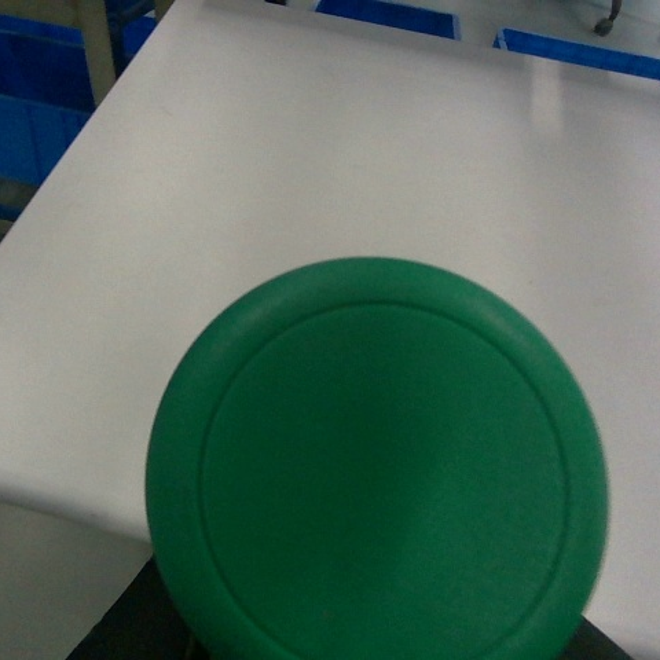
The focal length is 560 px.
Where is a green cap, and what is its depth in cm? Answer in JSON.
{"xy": [377, 461], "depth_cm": 7.1}
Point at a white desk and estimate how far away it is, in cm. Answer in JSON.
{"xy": [289, 165], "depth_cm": 40.2}
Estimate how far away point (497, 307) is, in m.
0.07
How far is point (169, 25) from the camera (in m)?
0.51
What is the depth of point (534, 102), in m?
0.49
